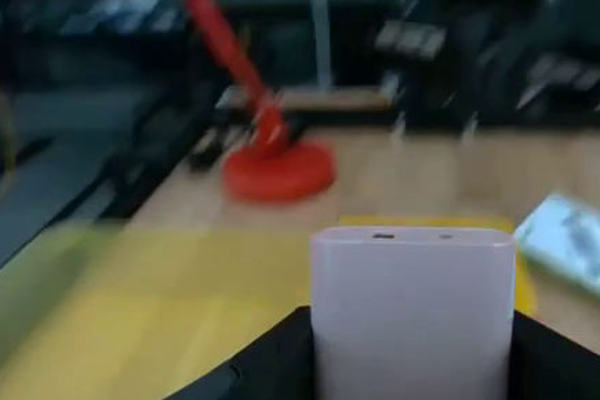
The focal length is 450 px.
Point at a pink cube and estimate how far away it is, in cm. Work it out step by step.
Location: (413, 338)
Endpoints: (314, 338), (510, 342)
Apparent size = sqrt((510 - 314)**2 + (342 - 338)**2) = 196 px
Actual size ~ 3.8 cm
Distance from the camera = focal length * actual size / apparent size = 450 * 3.8 / 196 = 8.7 cm
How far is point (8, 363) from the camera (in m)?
0.346
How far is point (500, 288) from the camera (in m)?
0.080
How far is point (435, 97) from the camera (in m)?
0.670
